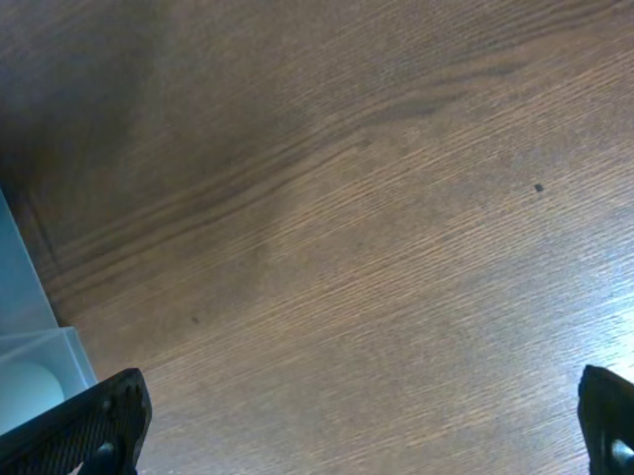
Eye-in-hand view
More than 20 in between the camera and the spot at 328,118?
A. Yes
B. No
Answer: B.
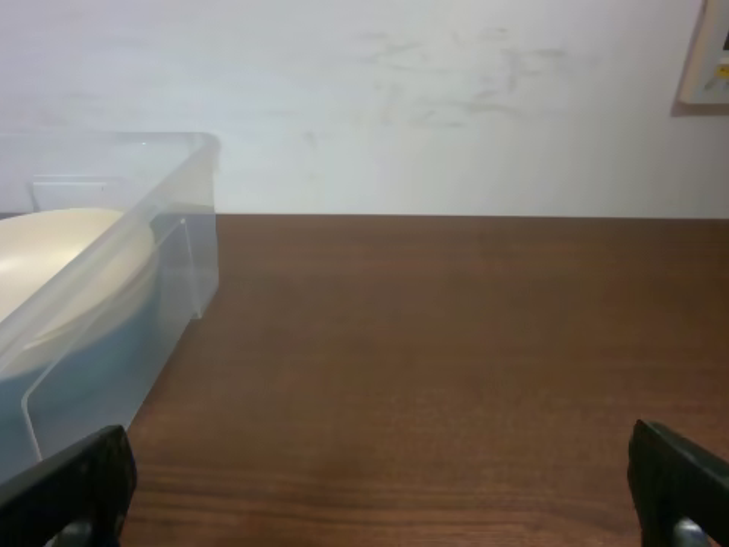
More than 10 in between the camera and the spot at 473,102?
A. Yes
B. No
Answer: A.
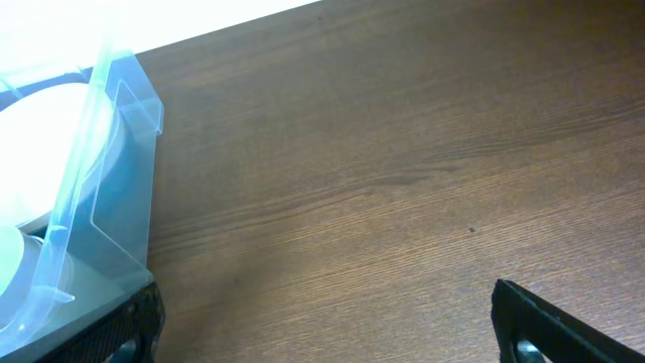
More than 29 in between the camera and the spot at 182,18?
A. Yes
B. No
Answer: B.
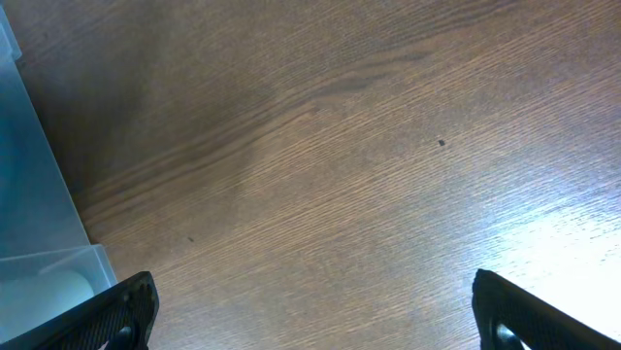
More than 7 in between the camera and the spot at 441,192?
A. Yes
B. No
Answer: A.
